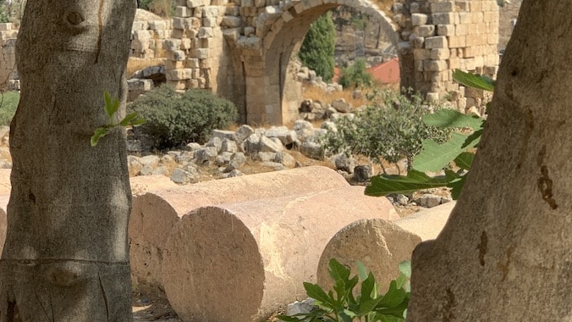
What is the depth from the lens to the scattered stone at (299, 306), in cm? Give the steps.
Edges: (285, 313), (314, 303)
Physical span across the line of sight ≈ 17.9 cm
Span in pixels = sqrt((314 - 285)^2 + (313 - 303)^2) = 31 px
Focal length ≈ 890 px
Distance = focal length * physical span / span in pixels = 890 * 17.9 / 31 = 513.9 cm
